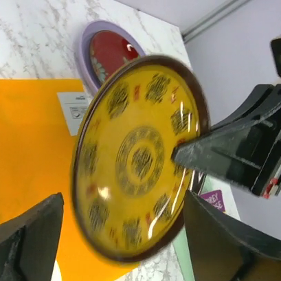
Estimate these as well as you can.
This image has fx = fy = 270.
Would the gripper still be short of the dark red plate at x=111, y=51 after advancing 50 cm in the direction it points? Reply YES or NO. NO
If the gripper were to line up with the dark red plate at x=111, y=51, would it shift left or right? left
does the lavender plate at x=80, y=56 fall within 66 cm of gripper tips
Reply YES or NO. YES
